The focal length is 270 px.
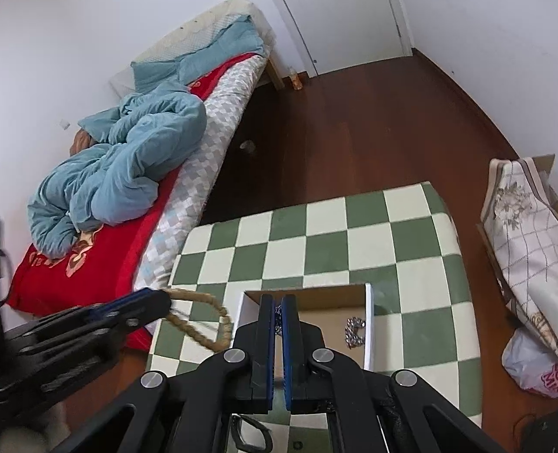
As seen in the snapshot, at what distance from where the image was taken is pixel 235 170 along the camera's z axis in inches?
61.47

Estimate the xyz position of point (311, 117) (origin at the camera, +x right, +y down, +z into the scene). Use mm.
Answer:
(207, -705, 1619)

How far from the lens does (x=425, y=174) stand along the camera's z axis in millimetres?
1001

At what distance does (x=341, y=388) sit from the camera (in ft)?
0.20

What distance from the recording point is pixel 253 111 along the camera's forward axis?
2.02 meters

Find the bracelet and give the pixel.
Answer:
(210,321)

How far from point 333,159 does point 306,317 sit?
40.64 inches

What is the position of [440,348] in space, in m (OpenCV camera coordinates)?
(0.213, 0.158, 0.278)

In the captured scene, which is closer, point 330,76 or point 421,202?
point 421,202

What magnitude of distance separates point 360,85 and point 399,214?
5.333ft

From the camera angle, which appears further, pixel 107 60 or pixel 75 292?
pixel 107 60

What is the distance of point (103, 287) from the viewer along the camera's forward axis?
57.5 cm

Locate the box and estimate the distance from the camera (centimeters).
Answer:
[369,329], 27.4 centimeters

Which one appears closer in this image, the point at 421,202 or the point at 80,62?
the point at 421,202

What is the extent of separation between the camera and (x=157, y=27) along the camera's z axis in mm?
1642

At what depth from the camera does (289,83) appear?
209.5 cm

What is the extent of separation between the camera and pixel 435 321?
0.30m

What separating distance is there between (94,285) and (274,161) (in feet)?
3.66

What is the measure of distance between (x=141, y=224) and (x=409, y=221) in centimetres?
65.1
